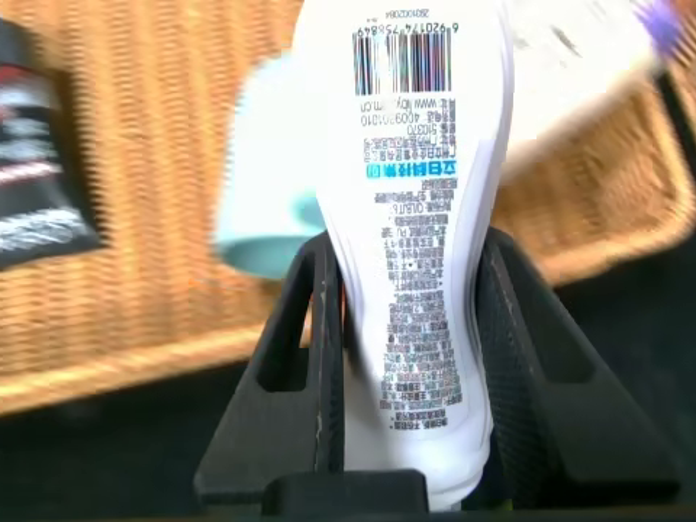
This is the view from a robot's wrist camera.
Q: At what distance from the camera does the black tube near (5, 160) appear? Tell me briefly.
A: Looks like 254 mm.
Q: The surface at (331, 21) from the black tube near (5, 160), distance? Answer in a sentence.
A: It comes to 237 mm.
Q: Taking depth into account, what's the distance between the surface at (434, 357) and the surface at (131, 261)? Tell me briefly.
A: Roughly 219 mm in a straight line.
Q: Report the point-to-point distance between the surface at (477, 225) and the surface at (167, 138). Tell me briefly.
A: About 241 mm, straight-line.
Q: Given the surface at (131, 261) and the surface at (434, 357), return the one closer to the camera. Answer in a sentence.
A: The surface at (434, 357) sits closer.
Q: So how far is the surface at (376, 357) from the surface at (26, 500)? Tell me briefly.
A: Estimated: 242 mm.
